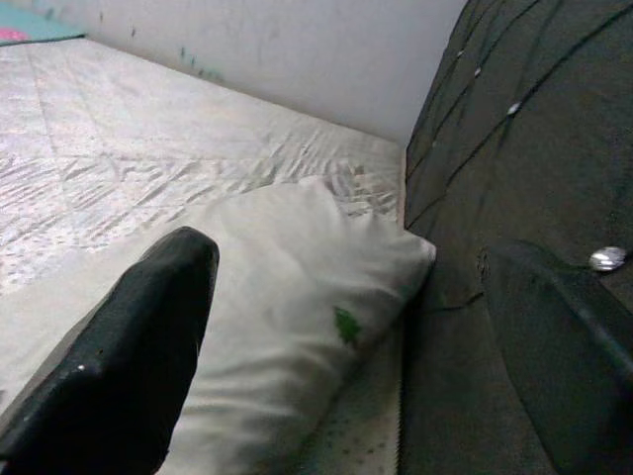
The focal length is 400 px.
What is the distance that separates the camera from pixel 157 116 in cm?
106.0

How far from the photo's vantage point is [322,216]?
1.851 ft

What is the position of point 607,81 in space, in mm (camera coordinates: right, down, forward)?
(234, -124, 324)

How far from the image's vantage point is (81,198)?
0.71 m

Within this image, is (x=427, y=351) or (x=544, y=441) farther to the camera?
(x=427, y=351)

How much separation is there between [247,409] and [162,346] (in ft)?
0.94

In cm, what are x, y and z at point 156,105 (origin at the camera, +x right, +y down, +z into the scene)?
(-44.5, -36.2, 111.7)

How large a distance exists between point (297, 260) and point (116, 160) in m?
0.57

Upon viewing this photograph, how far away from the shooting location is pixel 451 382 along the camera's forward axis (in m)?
0.42

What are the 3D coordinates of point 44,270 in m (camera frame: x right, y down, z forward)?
(-0.381, 0.049, 0.563)

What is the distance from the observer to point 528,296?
0.08m

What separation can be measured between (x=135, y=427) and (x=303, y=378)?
1.079 ft

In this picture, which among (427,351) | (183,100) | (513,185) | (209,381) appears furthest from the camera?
(183,100)

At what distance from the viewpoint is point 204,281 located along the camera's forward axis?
0.09 m

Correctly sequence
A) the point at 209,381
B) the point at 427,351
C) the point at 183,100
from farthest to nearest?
1. the point at 183,100
2. the point at 427,351
3. the point at 209,381

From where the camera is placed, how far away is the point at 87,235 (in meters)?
0.64

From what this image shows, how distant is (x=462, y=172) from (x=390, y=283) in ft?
0.74

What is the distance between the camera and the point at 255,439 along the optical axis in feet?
1.05

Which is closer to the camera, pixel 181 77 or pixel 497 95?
pixel 497 95

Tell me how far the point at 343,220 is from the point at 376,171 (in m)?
0.57

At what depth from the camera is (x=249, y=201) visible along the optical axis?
577mm

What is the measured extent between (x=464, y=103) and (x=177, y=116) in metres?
0.74
